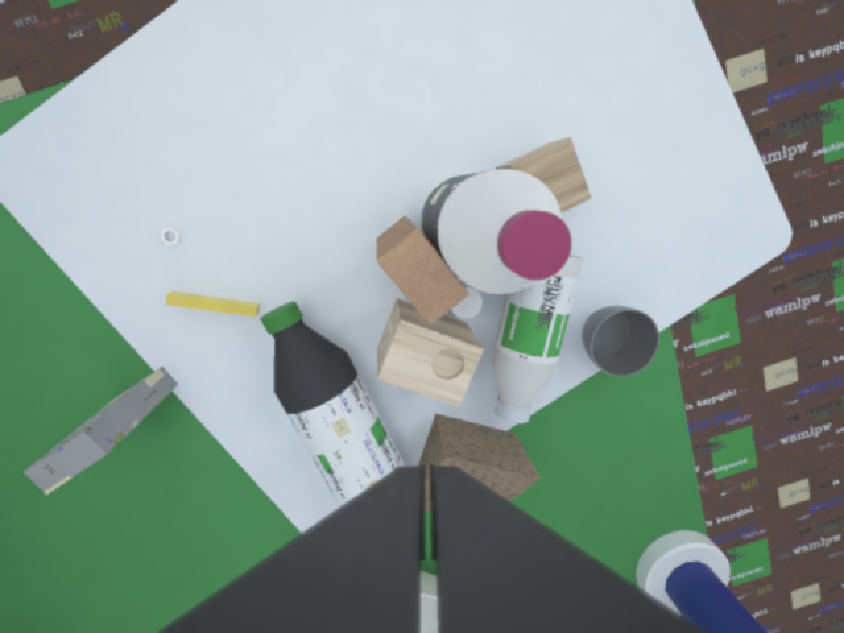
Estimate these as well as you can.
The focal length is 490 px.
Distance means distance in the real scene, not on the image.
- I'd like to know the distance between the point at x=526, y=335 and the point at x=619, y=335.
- Roughly 108 mm
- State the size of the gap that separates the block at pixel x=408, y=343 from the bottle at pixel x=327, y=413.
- Roughly 19 mm
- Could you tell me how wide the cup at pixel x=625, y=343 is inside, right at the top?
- Roughly 55 mm
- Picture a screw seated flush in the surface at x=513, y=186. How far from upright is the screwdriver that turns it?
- Roughly 63 degrees
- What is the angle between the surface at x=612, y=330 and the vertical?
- Roughly 90 degrees
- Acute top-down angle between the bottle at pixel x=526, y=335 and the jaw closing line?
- Roughly 79 degrees
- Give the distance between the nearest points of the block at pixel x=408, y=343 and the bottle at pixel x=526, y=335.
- Roughly 23 mm
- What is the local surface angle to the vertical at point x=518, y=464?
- Roughly 0 degrees
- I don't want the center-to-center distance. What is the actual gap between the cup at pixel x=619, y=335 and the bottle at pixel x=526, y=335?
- Roughly 20 mm
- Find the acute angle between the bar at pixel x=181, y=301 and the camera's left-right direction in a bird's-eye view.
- Roughly 10 degrees
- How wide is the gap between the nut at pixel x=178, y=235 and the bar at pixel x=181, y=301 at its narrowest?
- Roughly 38 mm
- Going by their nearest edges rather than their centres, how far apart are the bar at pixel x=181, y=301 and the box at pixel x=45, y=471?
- Roughly 57 mm
